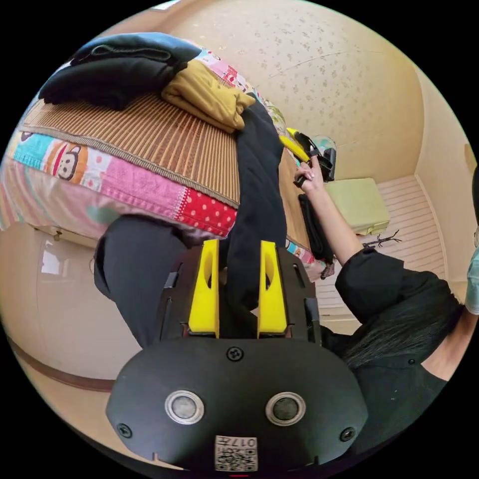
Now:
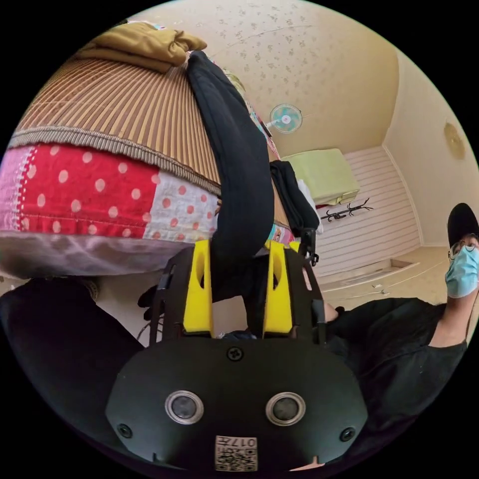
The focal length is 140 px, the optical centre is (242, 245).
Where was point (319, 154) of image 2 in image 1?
[353, 183]
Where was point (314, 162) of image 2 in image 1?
[347, 191]
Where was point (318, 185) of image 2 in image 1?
[350, 214]
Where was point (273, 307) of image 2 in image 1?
moved
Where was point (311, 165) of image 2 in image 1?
[345, 194]
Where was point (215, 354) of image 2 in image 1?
on the gripper
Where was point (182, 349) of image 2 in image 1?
on the gripper
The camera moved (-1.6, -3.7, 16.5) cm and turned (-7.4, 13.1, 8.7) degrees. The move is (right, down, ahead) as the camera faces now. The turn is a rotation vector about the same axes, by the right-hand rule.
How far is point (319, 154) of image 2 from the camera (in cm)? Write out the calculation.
Same point in image 1: (353, 183)
Lens distortion: too large to triangulate
Depth by eye ≈ 172.2 cm
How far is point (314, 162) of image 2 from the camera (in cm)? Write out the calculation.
Same point in image 1: (347, 191)
Lens distortion: too large to triangulate
Depth by eye ≈ 176.3 cm
